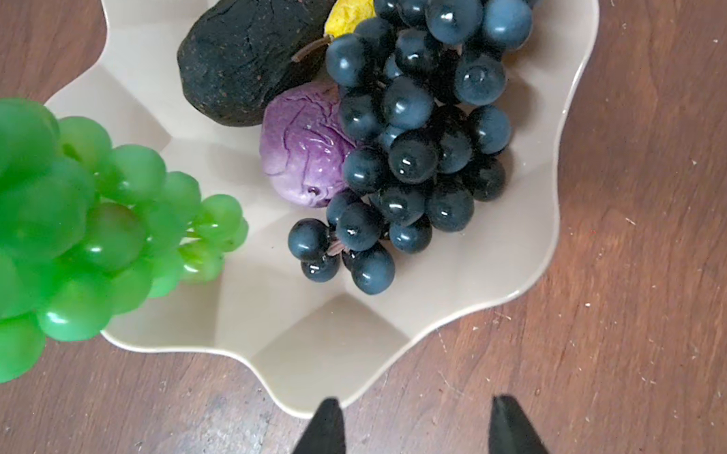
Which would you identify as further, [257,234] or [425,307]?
[257,234]

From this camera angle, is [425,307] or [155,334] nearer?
[425,307]

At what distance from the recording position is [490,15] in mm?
140

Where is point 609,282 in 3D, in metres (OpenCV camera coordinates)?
(0.119, 0.025, 0.214)

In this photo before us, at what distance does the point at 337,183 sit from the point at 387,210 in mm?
37

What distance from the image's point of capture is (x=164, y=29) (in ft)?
0.849

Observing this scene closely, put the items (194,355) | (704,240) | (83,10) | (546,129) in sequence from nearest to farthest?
1. (546,129)
2. (704,240)
3. (194,355)
4. (83,10)

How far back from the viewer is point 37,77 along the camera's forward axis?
1.092ft

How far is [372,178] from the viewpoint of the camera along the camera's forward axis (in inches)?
6.90

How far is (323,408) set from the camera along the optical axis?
0.311 ft

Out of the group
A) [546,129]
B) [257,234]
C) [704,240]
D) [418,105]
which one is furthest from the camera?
[257,234]

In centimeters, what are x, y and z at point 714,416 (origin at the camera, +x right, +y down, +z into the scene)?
(15.6, 7.8, 19.9)

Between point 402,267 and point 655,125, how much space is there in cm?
14.1

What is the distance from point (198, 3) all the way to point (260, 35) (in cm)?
7.2

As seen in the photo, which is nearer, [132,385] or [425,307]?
[425,307]

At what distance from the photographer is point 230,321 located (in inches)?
8.81

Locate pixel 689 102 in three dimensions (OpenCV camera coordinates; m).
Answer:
(0.161, -0.057, 0.204)

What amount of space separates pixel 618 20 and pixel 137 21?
0.841ft

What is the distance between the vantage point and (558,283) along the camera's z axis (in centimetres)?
22.1

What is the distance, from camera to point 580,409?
21.7 cm

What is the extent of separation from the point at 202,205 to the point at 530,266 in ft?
0.414

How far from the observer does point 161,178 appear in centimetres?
16.2

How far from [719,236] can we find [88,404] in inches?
13.79
